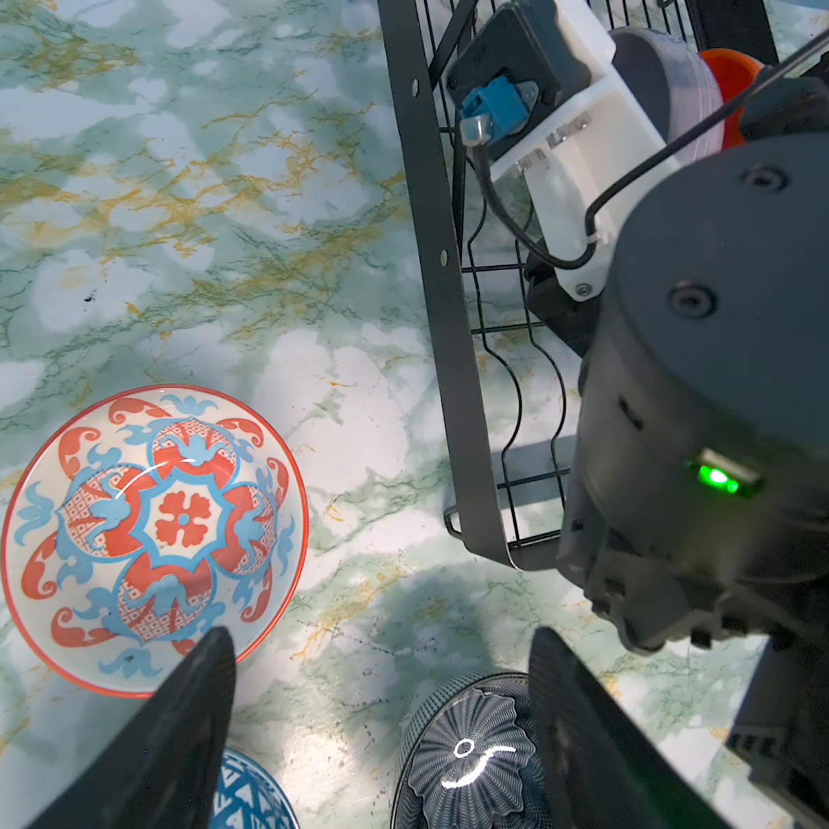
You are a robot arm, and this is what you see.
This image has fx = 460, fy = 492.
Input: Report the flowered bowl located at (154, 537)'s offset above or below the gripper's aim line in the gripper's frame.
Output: down: 0.088 m
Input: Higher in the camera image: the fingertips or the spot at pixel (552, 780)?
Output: the fingertips
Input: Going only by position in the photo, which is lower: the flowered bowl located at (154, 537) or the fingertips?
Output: the fingertips
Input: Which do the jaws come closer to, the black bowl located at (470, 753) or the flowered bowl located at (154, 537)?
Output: the flowered bowl
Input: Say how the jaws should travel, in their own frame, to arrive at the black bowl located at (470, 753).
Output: right: 0.056 m, down: 0.205 m, forward: 0.087 m
